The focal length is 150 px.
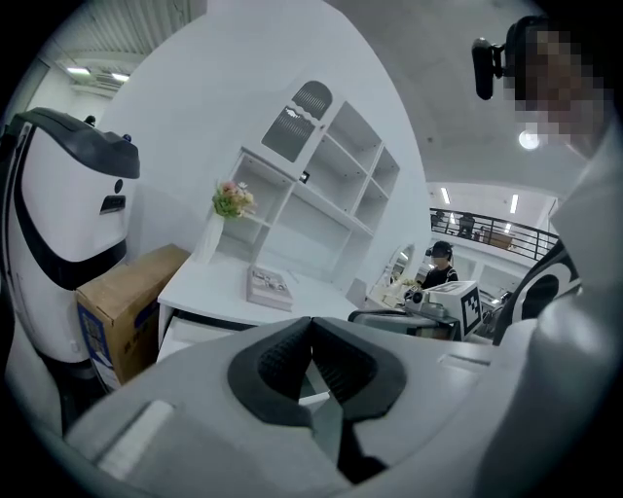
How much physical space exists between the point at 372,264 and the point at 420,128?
488.9 cm

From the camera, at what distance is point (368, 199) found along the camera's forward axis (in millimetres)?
1217

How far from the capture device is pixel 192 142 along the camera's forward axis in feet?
2.010

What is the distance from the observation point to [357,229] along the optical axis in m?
1.110

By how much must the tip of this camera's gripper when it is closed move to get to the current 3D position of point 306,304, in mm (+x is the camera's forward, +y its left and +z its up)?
(557, 36, -221)

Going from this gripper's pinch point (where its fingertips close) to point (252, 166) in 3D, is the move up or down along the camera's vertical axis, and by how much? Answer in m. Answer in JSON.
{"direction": "up", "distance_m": 0.487}

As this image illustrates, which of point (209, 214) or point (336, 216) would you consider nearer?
point (209, 214)

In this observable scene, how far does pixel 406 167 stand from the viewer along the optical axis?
57.86 inches

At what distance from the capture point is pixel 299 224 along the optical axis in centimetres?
105.8

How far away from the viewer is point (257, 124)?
0.538 meters

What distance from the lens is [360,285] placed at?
58.54 inches

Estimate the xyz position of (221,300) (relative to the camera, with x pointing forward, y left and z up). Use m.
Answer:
(0.394, 0.277, -0.163)

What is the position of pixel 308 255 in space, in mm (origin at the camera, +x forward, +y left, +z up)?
(1156, 32, -65)

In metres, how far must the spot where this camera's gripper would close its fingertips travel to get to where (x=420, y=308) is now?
0.171

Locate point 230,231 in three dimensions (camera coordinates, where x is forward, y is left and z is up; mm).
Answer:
(856, 519, 103)

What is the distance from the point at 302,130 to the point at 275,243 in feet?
2.353

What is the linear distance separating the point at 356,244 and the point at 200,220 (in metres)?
1.149

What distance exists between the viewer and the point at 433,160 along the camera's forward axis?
12.086 feet

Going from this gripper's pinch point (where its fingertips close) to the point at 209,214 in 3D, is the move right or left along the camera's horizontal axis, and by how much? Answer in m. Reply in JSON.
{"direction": "left", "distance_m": 0.438}

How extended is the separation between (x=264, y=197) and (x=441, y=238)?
548.9 centimetres

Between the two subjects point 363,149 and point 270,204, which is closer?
point 270,204

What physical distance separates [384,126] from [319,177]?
1.000 m

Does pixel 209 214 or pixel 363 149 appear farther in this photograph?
pixel 363 149

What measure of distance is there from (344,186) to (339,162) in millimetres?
188

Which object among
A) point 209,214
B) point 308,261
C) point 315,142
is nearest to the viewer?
point 209,214

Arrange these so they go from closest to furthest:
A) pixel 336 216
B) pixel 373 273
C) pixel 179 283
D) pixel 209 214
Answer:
pixel 179 283
pixel 209 214
pixel 336 216
pixel 373 273

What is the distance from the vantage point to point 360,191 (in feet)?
3.031
